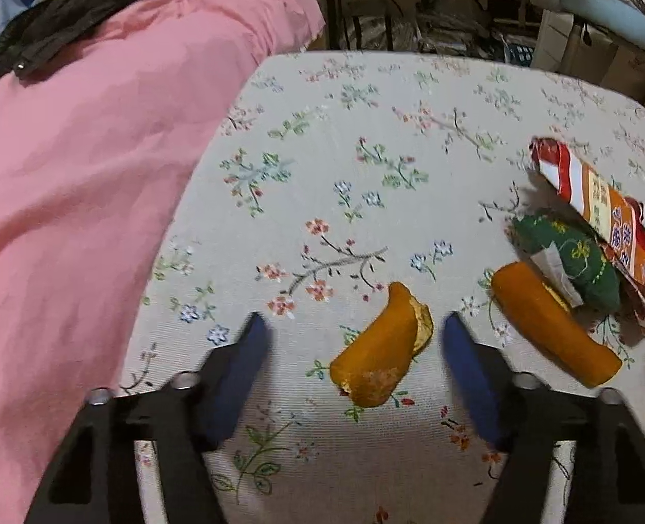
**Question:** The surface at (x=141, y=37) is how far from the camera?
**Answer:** 0.282 metres

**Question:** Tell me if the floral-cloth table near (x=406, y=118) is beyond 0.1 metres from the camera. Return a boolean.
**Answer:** true

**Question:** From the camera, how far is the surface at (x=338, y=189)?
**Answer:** 0.170 metres

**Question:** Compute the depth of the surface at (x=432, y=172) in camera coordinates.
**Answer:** 0.173 metres

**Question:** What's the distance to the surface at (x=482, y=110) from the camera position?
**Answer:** 0.208 metres

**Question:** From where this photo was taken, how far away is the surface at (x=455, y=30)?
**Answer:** 1.009 metres

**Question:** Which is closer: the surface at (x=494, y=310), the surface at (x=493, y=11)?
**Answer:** the surface at (x=494, y=310)

